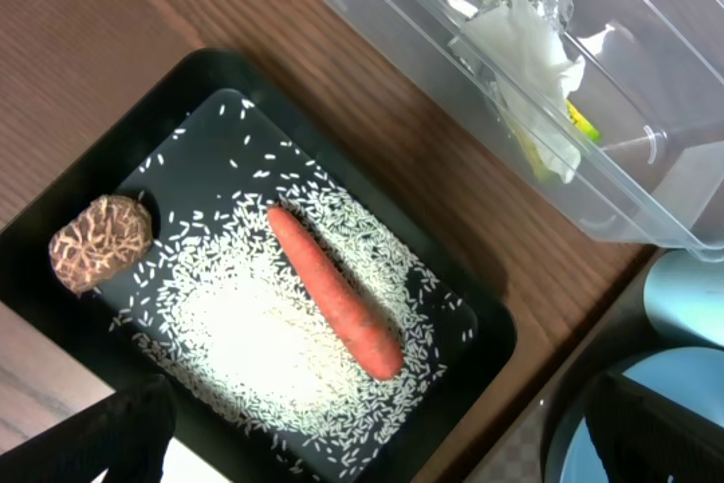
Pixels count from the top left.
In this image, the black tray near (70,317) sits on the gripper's left.
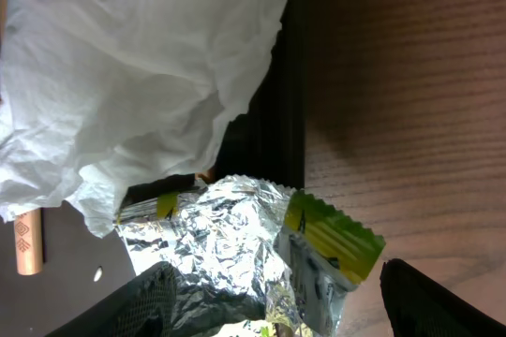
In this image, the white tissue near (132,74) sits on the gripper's left.
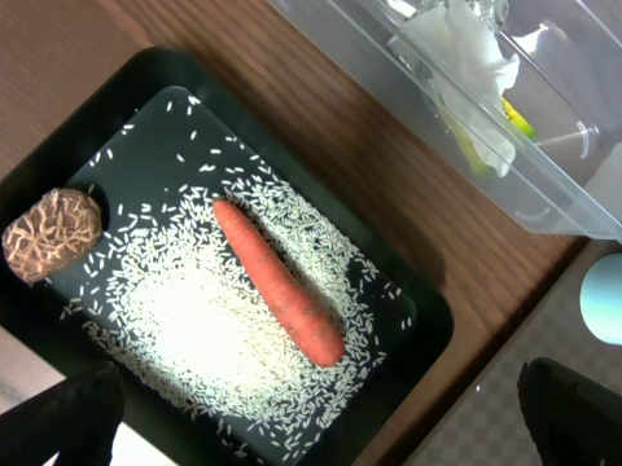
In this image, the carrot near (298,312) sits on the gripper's left.
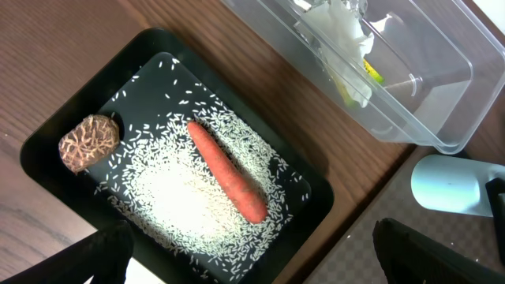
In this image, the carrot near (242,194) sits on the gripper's left.
